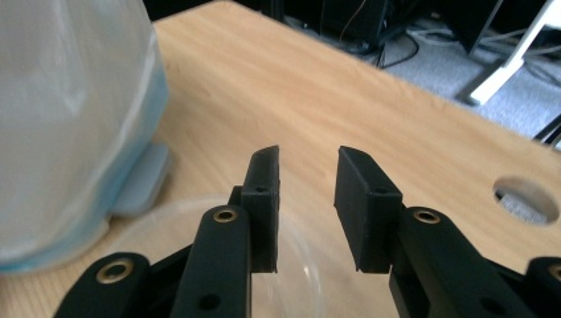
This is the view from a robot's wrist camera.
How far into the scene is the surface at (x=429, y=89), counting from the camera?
Approx. 1.366 m
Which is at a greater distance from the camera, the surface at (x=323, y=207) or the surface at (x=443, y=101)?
The surface at (x=443, y=101)
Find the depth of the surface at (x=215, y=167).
Approx. 0.276 m
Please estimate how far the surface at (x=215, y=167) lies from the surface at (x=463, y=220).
Approx. 0.222 m
